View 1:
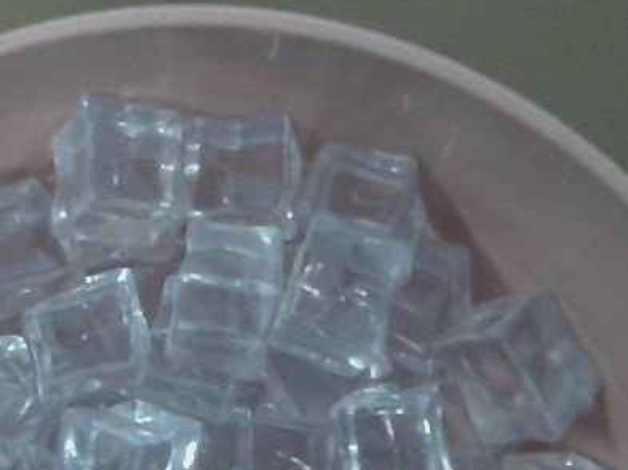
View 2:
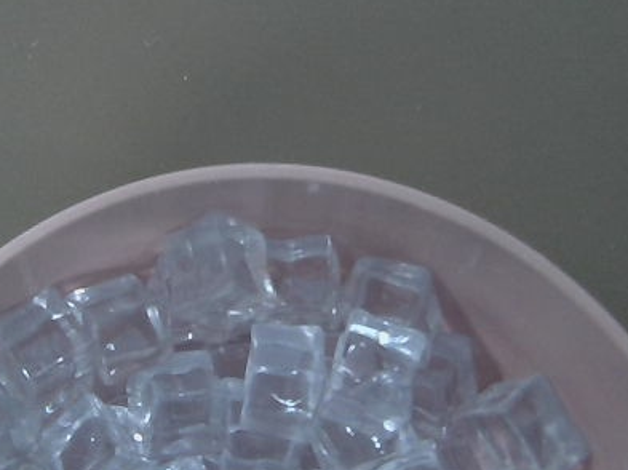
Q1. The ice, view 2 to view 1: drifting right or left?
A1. Right

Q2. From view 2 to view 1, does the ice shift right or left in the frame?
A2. Right

